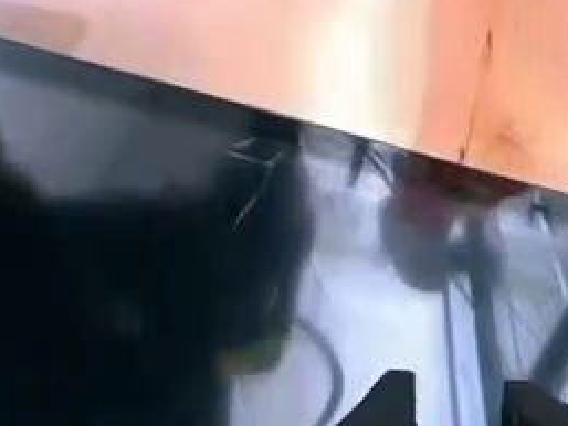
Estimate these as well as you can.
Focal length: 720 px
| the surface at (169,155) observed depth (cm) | 16.5 |
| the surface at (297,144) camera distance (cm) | 17.1 |
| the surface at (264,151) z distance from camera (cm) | 16.9 |
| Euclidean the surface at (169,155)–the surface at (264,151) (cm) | 2.1 |
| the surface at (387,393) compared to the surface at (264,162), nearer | surface at (387,393) |
